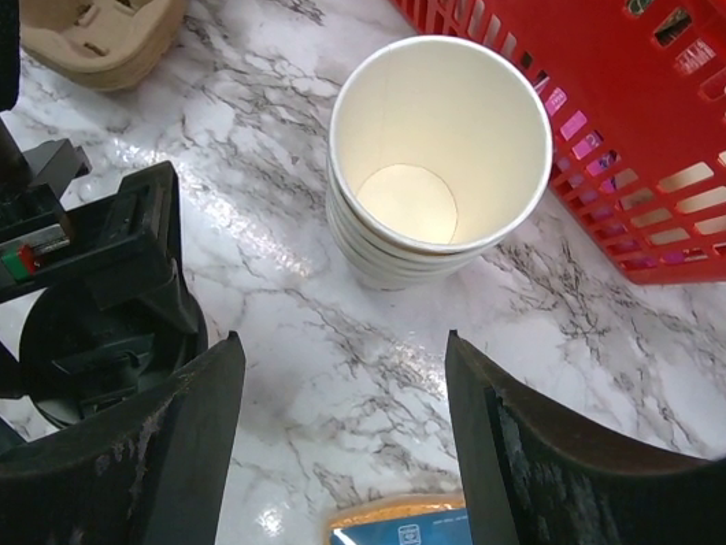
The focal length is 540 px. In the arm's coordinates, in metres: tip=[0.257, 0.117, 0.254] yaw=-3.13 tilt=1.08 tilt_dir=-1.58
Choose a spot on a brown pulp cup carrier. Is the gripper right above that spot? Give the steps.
Brown pulp cup carrier: at (102, 10)
Where the gripper would land: (340, 377)
Gap right in the image ~ -0.179 m
Gap up in the image ~ 0.270 m
Image right, in the arm's axes = (cos(yaw), sin(yaw)) = (cos(-3.13), sin(-3.13)) = (-1.000, -0.012)
Image up, in the arm's axes = (-sin(yaw), cos(yaw)) = (0.012, -1.000)
Move = gap right * image right + gap up * image up = -0.179 * (-1.000, -0.012) + 0.270 * (0.012, -1.000) = (0.182, -0.268) m
New position = tip + move = (0.257, 0.117) + (0.182, -0.268) = (0.439, -0.151) m
Length of the move = sqrt(0.182**2 + (-0.268)**2) = 0.324 m
Lined up (within 0.02 m)? 0.324 >= 0.02, so no
